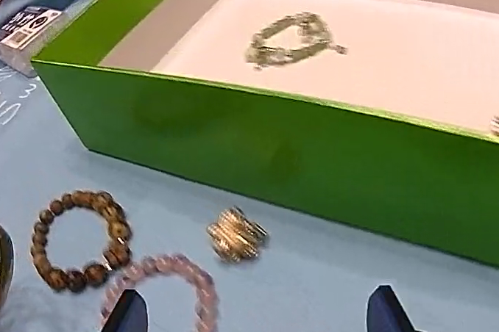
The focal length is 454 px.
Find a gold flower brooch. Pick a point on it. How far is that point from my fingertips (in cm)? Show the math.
Where the fingertips would meet: pixel (264, 306), depth ≈ 12.9 cm
Gold flower brooch: pixel (238, 234), depth ≈ 19.5 cm
Ahead = object depth - fingertip depth = 19.5 - 12.9 = 6.6 cm
Right of the fingertips ≈ -1.0 cm
Down from the fingertips ≈ -1.3 cm
Straight-line distance = √(ahead² + right² + down²) = √(6.6² + (-1.0)² + (-1.3)²) = 6.8 cm
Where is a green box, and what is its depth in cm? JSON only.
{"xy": [342, 160], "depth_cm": 16.3}
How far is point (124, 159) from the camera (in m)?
0.252
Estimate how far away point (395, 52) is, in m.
0.267
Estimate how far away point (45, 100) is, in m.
0.320
